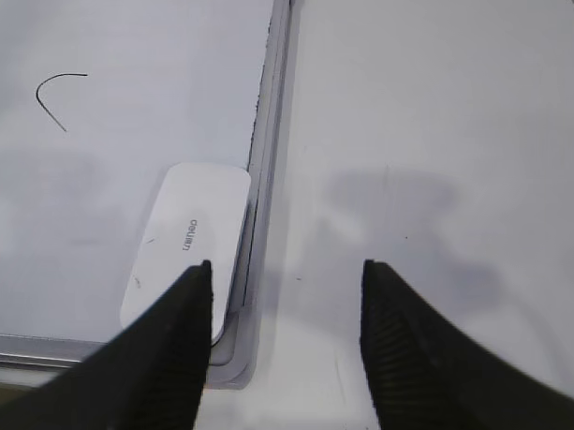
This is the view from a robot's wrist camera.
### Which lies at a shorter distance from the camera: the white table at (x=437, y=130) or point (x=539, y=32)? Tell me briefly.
The white table at (x=437, y=130), by the look of it.

